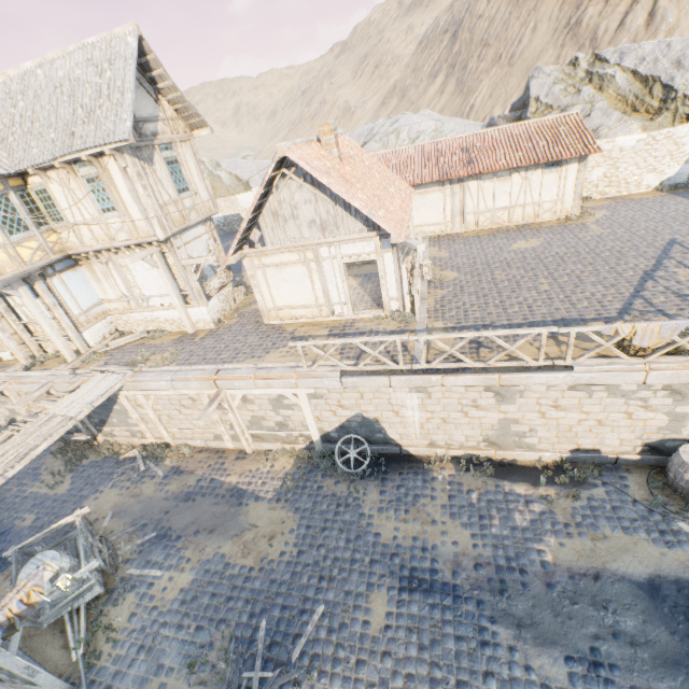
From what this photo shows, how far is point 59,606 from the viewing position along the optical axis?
851 cm

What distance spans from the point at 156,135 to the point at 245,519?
1357 cm

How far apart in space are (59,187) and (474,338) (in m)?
15.1

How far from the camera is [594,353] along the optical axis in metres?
8.92

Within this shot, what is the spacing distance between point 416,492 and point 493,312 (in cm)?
631

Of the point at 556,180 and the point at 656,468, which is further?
the point at 556,180

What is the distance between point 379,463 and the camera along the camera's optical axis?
11.3 m

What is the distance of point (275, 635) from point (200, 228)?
14221 millimetres

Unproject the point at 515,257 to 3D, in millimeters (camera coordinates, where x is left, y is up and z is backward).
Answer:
(-7426, 3771, -14992)

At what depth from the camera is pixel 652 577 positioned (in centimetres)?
747

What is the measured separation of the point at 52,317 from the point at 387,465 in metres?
14.9

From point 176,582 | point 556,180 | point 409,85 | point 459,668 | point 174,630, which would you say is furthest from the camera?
point 409,85

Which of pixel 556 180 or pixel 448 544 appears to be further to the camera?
pixel 556 180

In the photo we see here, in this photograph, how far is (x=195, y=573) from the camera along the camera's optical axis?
9.44m

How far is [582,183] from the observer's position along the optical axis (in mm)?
16891

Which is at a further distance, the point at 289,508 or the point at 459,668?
the point at 289,508

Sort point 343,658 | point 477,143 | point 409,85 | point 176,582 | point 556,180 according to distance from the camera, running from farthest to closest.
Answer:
1. point 409,85
2. point 477,143
3. point 556,180
4. point 176,582
5. point 343,658

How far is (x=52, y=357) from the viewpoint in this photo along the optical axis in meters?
15.3

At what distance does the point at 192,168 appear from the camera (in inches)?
554

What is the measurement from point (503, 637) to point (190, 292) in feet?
47.6

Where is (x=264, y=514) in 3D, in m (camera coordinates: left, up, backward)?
(2.46, -5.20, -10.56)

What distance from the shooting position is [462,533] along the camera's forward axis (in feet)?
29.5

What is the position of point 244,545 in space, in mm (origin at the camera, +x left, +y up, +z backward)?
(2843, -5733, -9836)
